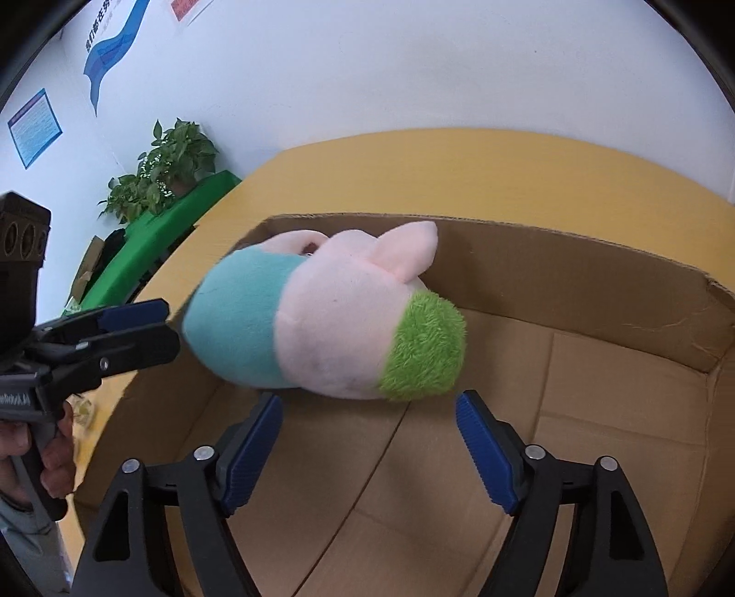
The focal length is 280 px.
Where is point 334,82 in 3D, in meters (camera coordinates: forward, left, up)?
(0.513, 0.083, 0.578)

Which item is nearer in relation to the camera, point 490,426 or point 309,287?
point 490,426

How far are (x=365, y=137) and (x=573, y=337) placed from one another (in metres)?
0.645

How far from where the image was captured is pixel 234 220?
0.491 meters

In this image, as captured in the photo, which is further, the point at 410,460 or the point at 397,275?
the point at 410,460

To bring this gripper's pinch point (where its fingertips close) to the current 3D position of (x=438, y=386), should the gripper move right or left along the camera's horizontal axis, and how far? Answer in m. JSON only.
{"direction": "right", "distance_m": 0.032}

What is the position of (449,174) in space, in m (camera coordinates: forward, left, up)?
(0.359, -0.117, 0.206)

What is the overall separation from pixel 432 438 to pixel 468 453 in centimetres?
2.5

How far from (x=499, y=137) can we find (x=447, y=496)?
1.862ft

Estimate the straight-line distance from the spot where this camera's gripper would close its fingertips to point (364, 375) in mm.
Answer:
10

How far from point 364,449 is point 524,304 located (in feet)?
0.486

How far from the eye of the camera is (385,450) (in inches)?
6.41

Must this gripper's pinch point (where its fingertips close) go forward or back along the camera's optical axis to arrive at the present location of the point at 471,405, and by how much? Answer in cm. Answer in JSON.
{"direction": "back", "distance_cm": 3.8}

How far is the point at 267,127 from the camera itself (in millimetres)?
708

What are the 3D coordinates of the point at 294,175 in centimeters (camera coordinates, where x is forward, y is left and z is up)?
(54.5, 16.0, 30.9)

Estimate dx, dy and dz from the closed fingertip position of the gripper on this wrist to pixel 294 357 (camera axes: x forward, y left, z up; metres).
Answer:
(0.007, 0.038, 0.016)

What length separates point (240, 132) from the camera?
760mm

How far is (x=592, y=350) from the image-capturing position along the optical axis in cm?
15.3

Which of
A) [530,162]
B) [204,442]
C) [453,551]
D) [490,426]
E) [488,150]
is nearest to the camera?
[490,426]

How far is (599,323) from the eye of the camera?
0.494 ft

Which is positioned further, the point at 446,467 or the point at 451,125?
the point at 451,125

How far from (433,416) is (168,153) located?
1.174 metres

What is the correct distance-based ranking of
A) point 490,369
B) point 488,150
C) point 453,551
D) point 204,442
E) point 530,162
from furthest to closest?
point 488,150, point 530,162, point 204,442, point 490,369, point 453,551

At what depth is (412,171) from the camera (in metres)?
0.393

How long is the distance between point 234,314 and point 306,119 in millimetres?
751

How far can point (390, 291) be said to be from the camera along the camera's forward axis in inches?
5.06

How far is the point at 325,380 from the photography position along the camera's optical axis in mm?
138
